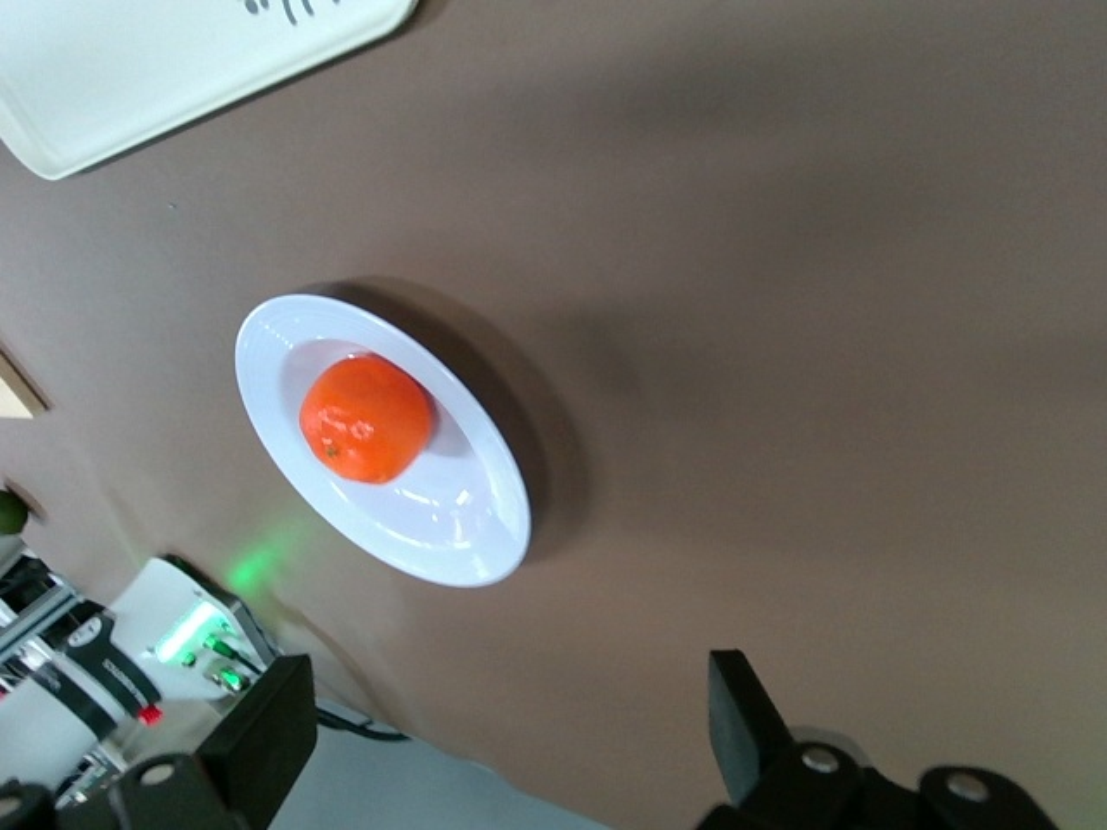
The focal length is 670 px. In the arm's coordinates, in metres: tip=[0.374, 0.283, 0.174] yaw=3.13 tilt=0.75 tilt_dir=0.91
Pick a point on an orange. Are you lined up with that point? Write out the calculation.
Orange: at (367, 415)
Going straight down, the gripper lands at: (731, 327)
Error right in the picture ≈ -0.174 m
Error up in the picture ≈ -0.079 m
Picture right, in the arm's axes = (cos(yaw), sin(yaw)) = (cos(3.13), sin(3.13)) = (-1.000, 0.012)
Picture up, in the arm's axes = (-sin(yaw), cos(yaw)) = (-0.012, -1.000)
Move = error right × picture right + error up × picture up = -0.174 × (-1.000, 0.012) + (-0.079) × (-0.012, -1.000) = (0.175, 0.077) m
Goal = tip + move = (0.374, 0.283) + (0.175, 0.077) = (0.549, 0.360) m
Distance to move = √(0.175² + 0.077²) = 0.191 m
Lined up (within 0.02 m)? 0.191 ≥ 0.02, so no
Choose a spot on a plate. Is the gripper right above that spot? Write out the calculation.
Plate: at (447, 523)
Going straight down, the gripper lands at: (731, 327)
Error right in the picture ≈ -0.158 m
Error up in the picture ≈ -0.187 m
Picture right, in the arm's axes = (cos(yaw), sin(yaw)) = (cos(3.13), sin(3.13)) = (-1.000, 0.012)
Picture up, in the arm's axes = (-sin(yaw), cos(yaw)) = (-0.012, -1.000)
Move = error right × picture right + error up × picture up = -0.158 × (-1.000, 0.012) + (-0.187) × (-0.012, -1.000) = (0.160, 0.185) m
Goal = tip + move = (0.374, 0.283) + (0.160, 0.185) = (0.534, 0.468) m
Distance to move = √(0.160² + 0.185²) = 0.245 m
Lined up (within 0.02 m)? 0.245 ≥ 0.02, so no
